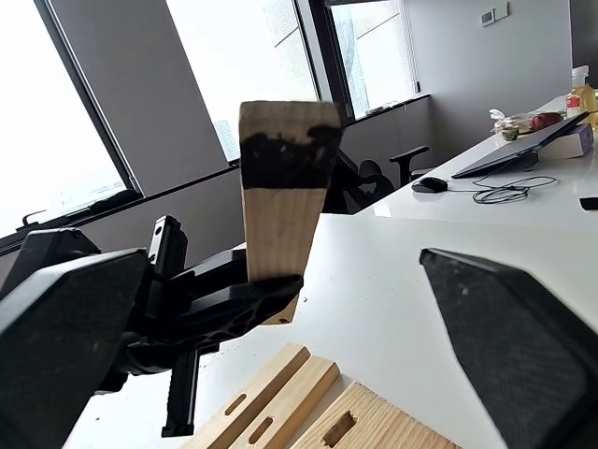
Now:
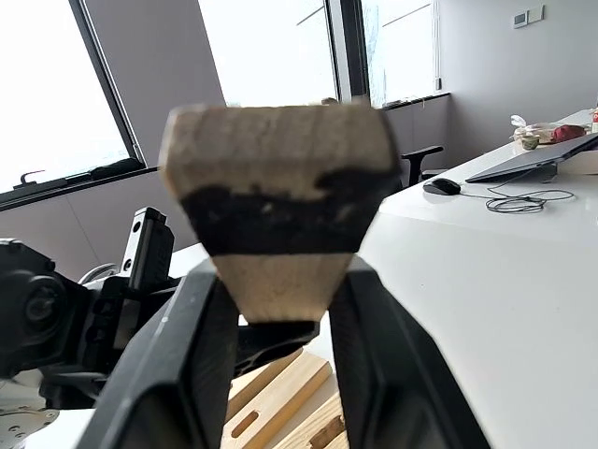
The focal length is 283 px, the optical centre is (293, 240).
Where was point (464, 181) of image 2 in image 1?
[451, 178]
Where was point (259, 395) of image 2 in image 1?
[272, 401]
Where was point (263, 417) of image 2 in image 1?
[278, 421]
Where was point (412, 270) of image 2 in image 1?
[408, 268]
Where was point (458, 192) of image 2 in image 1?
[445, 188]
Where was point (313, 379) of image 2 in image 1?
[322, 380]
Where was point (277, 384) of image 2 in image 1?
[288, 390]
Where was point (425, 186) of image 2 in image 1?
[414, 186]
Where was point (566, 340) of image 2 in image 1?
hidden
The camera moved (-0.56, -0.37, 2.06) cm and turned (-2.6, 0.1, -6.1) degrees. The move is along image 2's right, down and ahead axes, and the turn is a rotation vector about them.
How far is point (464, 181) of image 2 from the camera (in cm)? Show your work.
Match in image 1: (451, 178)
Lens distortion: small
Without the rotation = (451, 178) rotated by (2.6, -0.1, 6.1) degrees = (458, 182)
Disparity in x = 458 - 464 = -6 px, too small to triangulate
Estimated depth ≈ 82.4 cm
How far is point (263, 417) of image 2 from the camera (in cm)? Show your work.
Match in image 1: (278, 421)
Lens distortion: small
Without the rotation = (278, 421) rotated by (2.6, -0.1, 6.1) degrees = (260, 401)
Disparity in y = 401 - 417 = -16 px
Pixels from centre = 401 - 240 = 161 px
Depth = (focal length * move down - pixels from centre * move ahead) / disparity = (283 * (-0.37) - 161 * 2.06) / (-16) = (-104.71 - 331.66) / (-16) = -436.37 / (-16) = 27.3 cm
